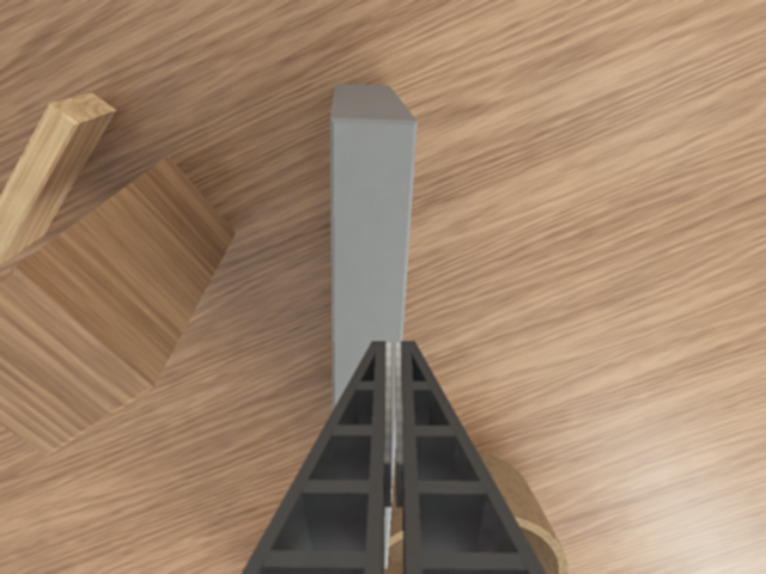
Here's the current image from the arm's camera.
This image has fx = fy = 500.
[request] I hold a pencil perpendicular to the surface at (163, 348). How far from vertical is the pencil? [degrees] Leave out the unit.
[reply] 90
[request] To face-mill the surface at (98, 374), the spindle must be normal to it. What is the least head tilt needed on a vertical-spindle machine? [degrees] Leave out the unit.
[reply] 0
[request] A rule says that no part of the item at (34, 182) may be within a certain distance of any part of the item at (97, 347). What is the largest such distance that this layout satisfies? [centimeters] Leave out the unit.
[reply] 1
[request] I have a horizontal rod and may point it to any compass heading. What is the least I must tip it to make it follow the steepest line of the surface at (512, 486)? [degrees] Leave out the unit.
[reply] 84
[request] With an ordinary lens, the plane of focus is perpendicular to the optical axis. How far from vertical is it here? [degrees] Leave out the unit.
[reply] 63
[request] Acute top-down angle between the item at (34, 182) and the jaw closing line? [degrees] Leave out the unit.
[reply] 50
